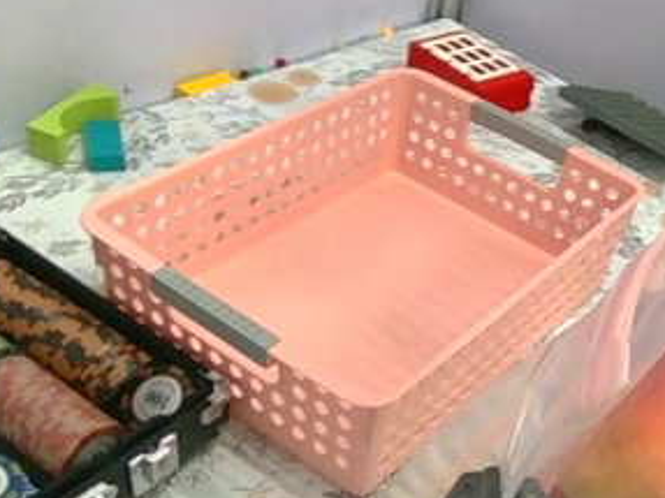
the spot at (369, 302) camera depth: 65.5cm
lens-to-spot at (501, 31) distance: 103.7cm
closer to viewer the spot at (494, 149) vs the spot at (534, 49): the spot at (494, 149)
